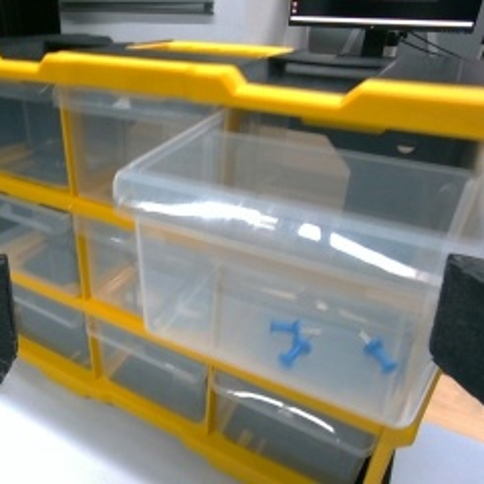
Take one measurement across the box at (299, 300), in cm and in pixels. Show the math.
True span ≈ 10.4 cm
Opposite edges: (293, 388), (311, 143)
Apparent span = √((311 - 293)² + (388 - 143)²) = 246 px
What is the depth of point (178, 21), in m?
1.354
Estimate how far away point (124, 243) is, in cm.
30.9
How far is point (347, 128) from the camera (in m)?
0.204
